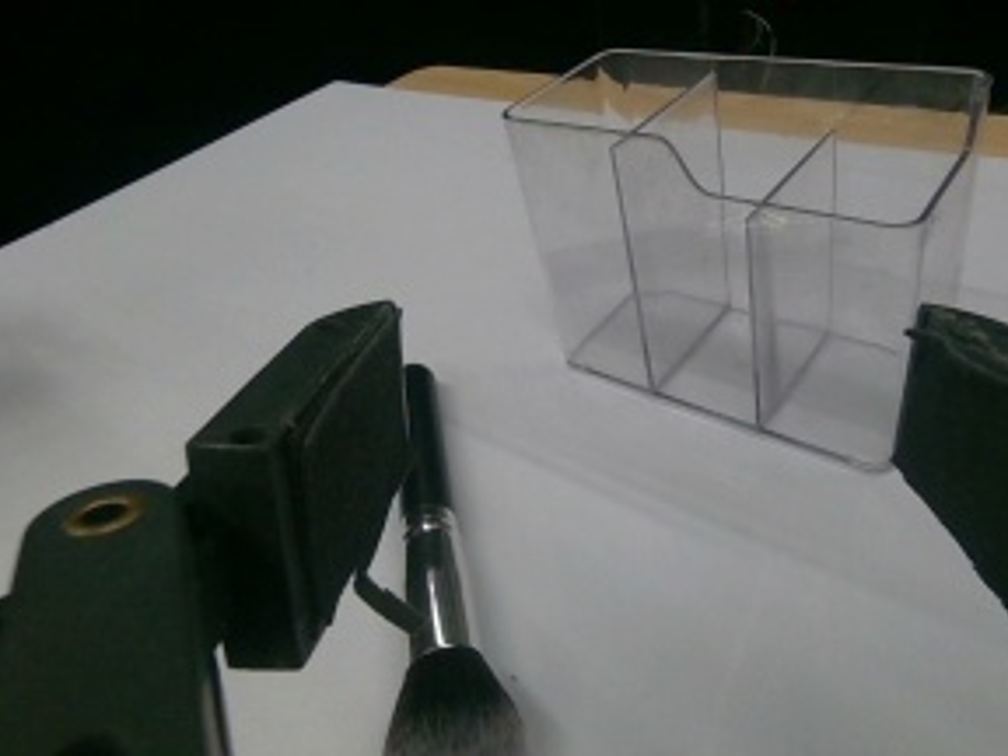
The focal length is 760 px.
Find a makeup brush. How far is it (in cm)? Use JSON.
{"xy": [456, 719], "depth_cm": 16.3}
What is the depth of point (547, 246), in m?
0.257
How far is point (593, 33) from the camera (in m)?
1.366
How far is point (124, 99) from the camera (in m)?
0.738
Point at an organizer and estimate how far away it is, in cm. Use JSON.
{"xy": [782, 239], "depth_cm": 19.5}
